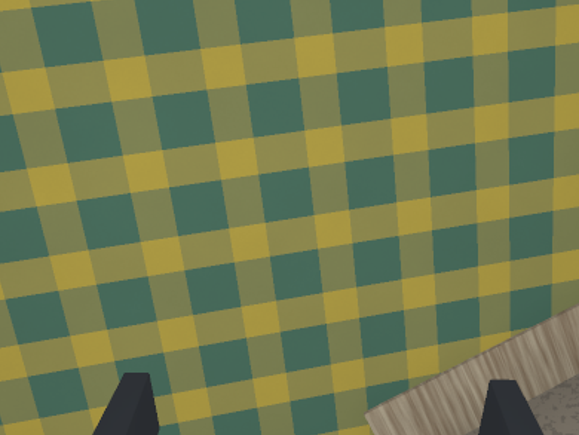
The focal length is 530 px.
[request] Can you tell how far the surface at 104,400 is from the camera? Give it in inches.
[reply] 7.7
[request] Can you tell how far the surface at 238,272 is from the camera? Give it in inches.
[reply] 7.4
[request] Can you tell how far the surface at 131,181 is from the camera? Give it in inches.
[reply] 6.8
